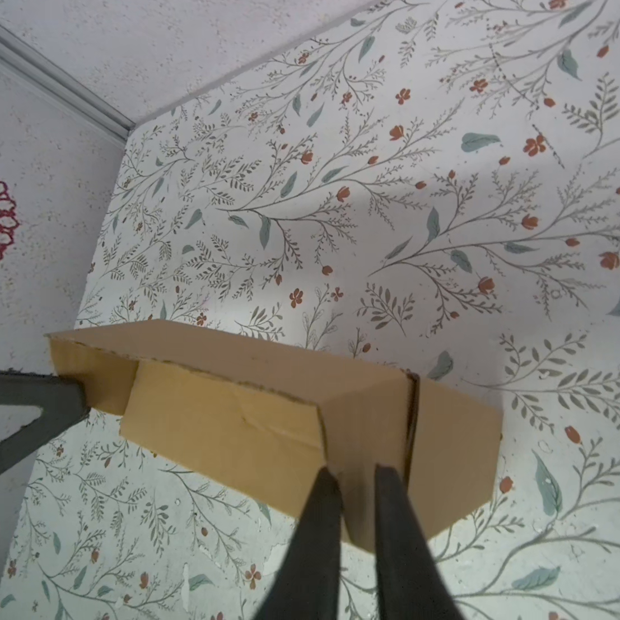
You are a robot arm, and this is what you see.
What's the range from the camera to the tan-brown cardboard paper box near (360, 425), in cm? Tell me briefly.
Maybe 9.9 centimeters.

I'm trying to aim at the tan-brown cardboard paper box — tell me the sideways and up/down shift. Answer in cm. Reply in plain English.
0.0 centimeters to the left and 1.1 centimeters up in the end effector's frame.

